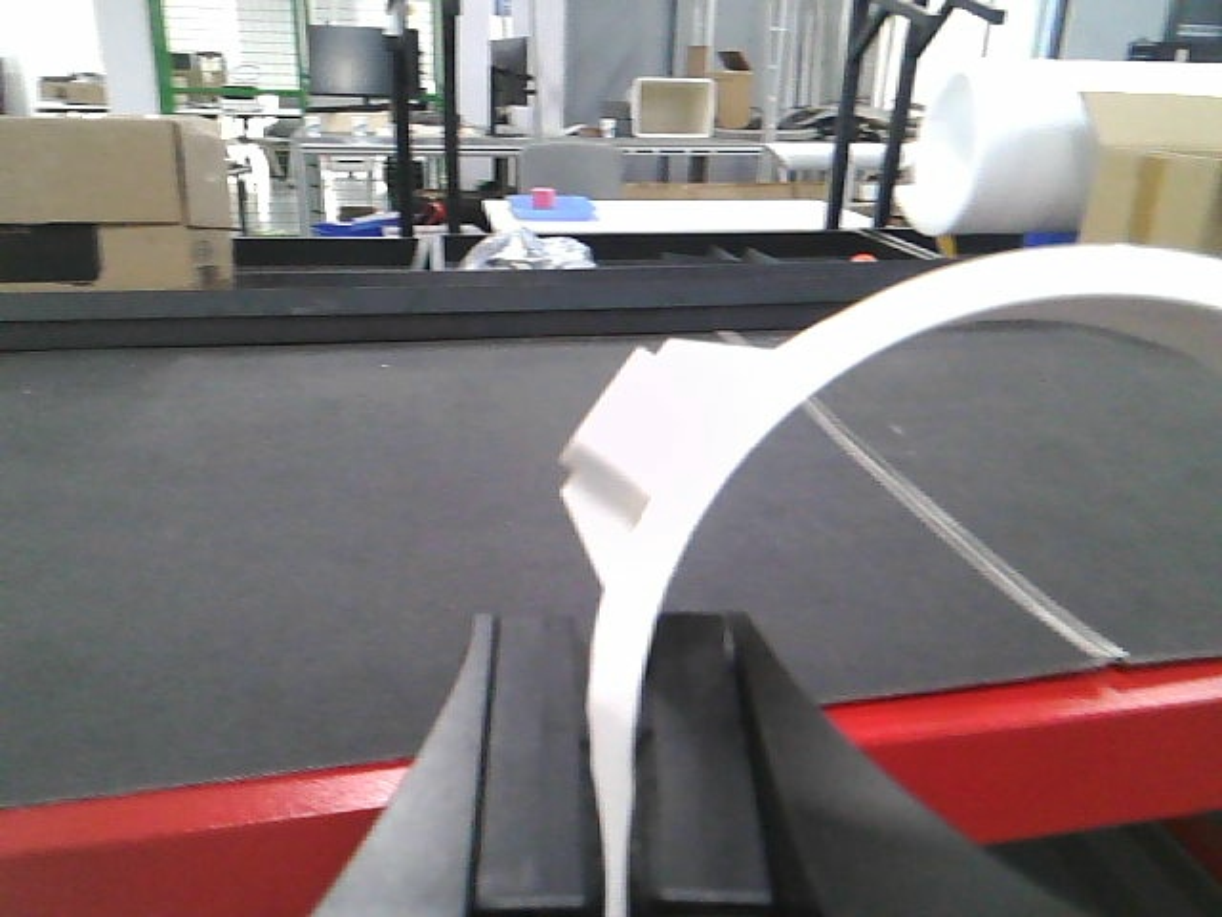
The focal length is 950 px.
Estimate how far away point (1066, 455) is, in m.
0.932
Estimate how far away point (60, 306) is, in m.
1.178
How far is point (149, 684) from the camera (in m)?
0.585
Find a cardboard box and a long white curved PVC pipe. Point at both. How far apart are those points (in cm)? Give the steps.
Cardboard box: at (111, 201), depth: about 117.9 cm
Long white curved PVC pipe: at (642, 440), depth: about 13.8 cm
Gap in the image plane: about 68.0 cm
Depth gap = 117.9 - 13.8 = 104.1 cm
Total distance = sqrt(gap in the image plane^2 + depth gap^2) = sqrt(68.0^2 + 104.1^2) = 124.3 cm
